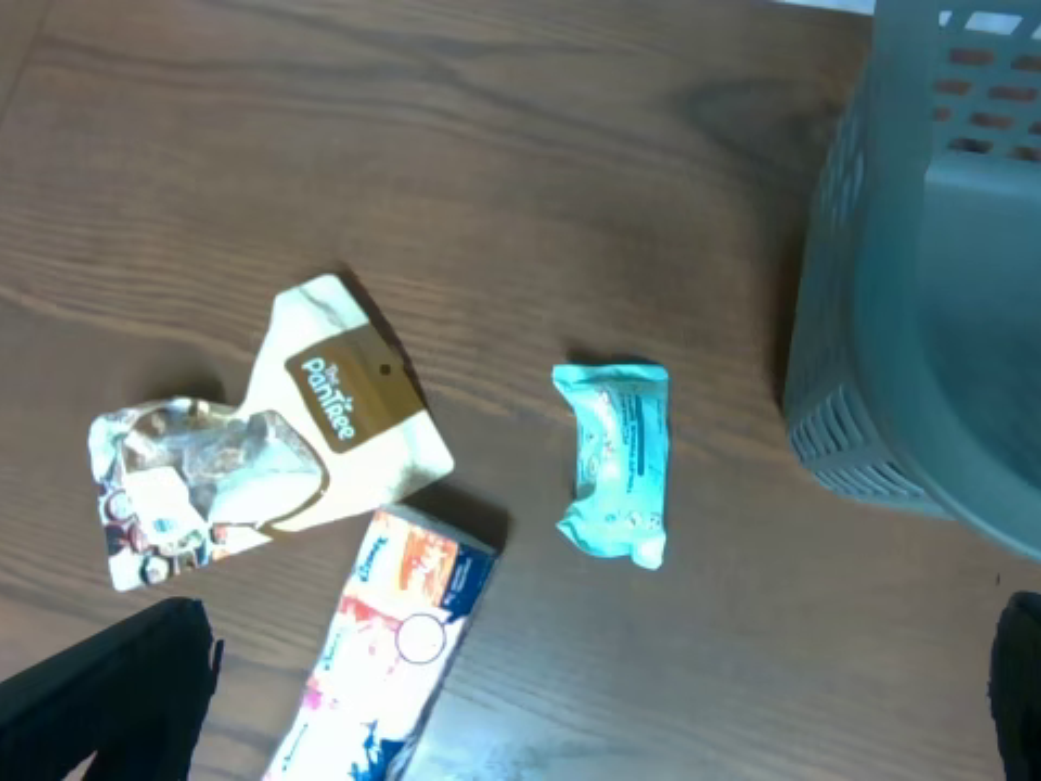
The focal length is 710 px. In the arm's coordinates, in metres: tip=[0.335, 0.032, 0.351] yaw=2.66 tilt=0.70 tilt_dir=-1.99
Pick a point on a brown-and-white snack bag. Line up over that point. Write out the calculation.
Brown-and-white snack bag: at (222, 476)
Where the gripper would land: (570, 579)
Error right in the image ≈ -0.219 m
Error up in the image ≈ 0.060 m
Image right, in the arm's axes = (cos(yaw), sin(yaw)) = (cos(2.66), sin(2.66)) = (-0.886, 0.463)
Image up, in the arm's axes = (-sin(yaw), cos(yaw)) = (-0.463, -0.886)
Move = error right × image right + error up × image up = -0.219 × (-0.886, 0.463) + 0.060 × (-0.463, -0.886) = (0.166, -0.155) m
Goal = tip + move = (0.335, 0.032) + (0.166, -0.155) = (0.501, -0.123) m
Distance to move = √(0.166² + (-0.155)²) = 0.227 m
Lined up already (within 0.02 m)? 0.227 ≥ 0.02, so no
